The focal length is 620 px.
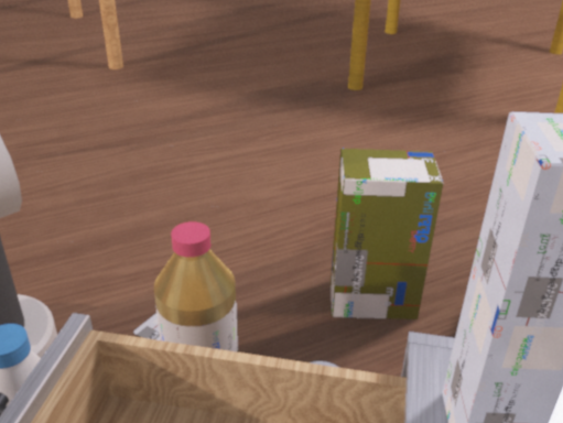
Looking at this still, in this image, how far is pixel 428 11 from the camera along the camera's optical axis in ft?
5.495

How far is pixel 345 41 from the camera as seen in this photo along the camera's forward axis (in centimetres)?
144.6

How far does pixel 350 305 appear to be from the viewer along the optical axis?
65.0 centimetres

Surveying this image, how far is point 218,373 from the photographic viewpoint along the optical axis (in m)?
0.414

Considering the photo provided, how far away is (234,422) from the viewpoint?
430mm

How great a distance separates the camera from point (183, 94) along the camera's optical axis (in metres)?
1.163

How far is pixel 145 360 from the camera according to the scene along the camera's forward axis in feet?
1.380

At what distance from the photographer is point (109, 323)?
64.8cm

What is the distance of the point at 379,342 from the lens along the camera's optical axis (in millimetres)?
630

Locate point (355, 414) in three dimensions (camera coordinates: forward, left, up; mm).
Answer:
(410, -49, -135)

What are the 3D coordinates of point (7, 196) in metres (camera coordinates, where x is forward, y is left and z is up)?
(0.499, 0.216, 0.011)
